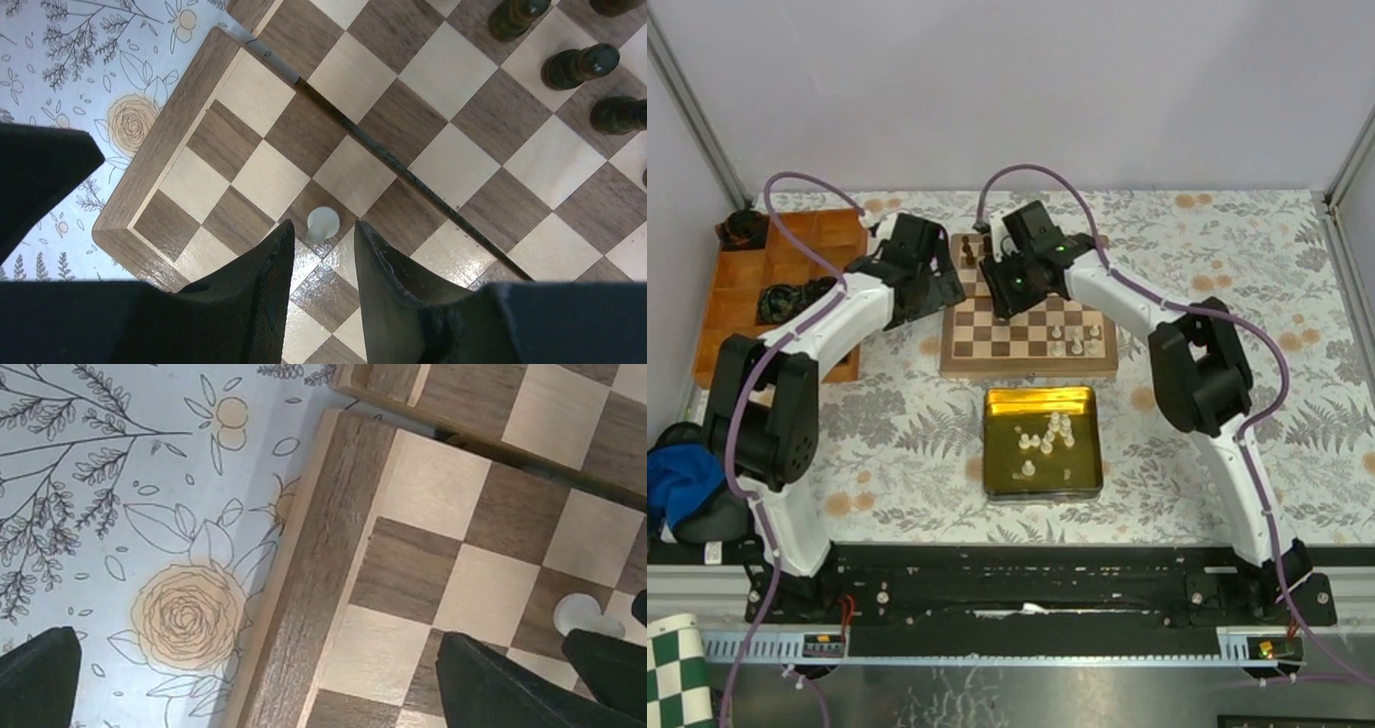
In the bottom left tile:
I need to know whether the board at pixel <300, 633> is less than 3 cm from the hand's fingertips.
No.
